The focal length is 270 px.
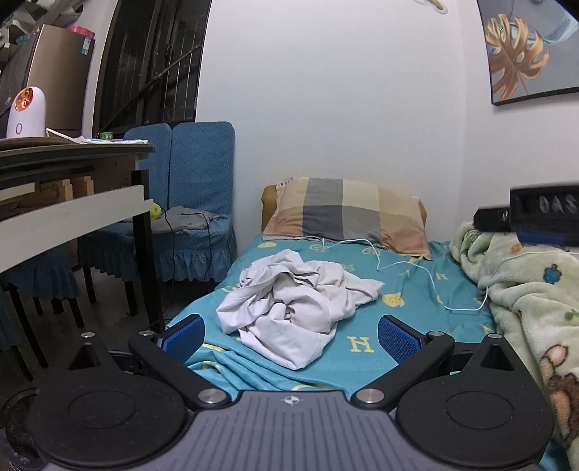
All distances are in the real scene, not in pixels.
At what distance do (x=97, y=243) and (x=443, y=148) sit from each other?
1884 mm

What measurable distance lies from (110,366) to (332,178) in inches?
56.14

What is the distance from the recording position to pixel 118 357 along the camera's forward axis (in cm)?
7.8

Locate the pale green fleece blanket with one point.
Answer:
(525,290)

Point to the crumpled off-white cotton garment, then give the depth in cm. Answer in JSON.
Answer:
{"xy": [295, 303], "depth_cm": 51.1}

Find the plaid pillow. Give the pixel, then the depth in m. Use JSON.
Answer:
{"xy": [346, 214], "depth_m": 1.159}

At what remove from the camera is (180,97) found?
1.371 meters

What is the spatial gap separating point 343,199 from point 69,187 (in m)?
1.061

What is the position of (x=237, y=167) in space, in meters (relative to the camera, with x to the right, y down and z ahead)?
(-0.300, -0.472, 1.427)

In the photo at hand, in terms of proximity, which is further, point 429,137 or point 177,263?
point 429,137

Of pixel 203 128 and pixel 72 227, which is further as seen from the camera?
pixel 203 128

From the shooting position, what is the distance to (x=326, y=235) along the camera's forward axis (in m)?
1.113

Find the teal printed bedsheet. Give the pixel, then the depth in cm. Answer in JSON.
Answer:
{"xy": [409, 286], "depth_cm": 74.5}

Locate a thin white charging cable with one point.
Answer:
[431, 279]

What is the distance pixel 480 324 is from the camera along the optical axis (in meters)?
0.543

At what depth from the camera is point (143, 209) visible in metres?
0.734

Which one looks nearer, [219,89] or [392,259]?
[392,259]

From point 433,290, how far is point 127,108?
2.015 m

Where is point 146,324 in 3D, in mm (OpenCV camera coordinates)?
(-697, 342, 1130)

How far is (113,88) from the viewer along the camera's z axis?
53.07 inches

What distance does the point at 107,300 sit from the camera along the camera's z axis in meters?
1.228

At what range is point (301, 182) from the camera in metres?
1.272
